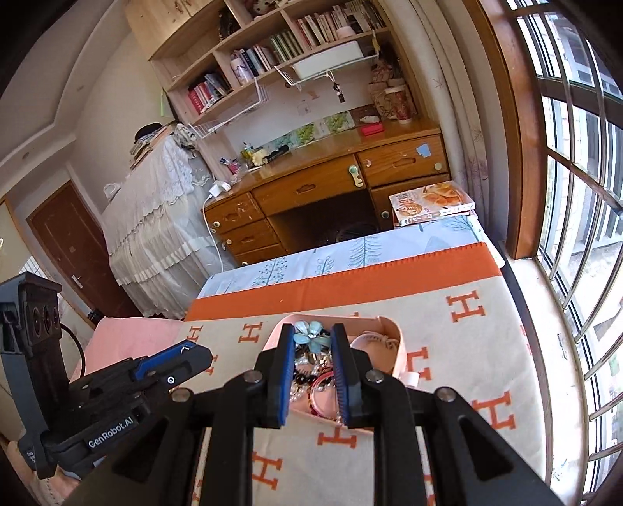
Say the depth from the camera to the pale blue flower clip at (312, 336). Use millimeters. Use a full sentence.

The distance between the lens and the pale blue flower clip at (312, 336) is 121 mm.

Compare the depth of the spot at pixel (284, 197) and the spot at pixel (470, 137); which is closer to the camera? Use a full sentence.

Between the spot at pixel (284, 197) and the spot at pixel (470, 137), the one closer to the camera is the spot at pixel (470, 137).

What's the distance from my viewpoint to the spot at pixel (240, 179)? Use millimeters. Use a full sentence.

The estimated depth of the spot at pixel (240, 179) from the camera is 1199 mm.

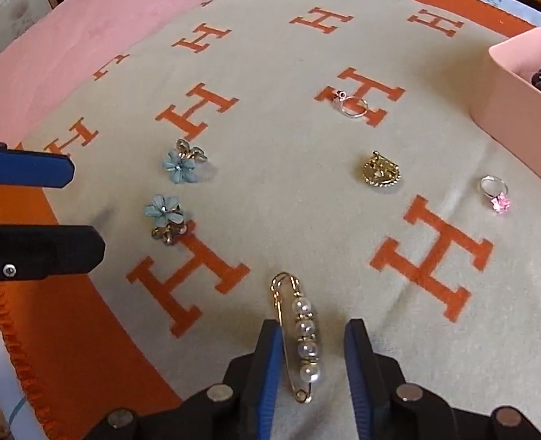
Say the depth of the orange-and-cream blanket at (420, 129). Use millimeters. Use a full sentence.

The distance between the lens and the orange-and-cream blanket at (420, 129) is 172 mm.

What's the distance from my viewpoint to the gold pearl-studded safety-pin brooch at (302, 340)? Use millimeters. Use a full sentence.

The estimated depth of the gold pearl-studded safety-pin brooch at (302, 340) from the camera is 124 mm.

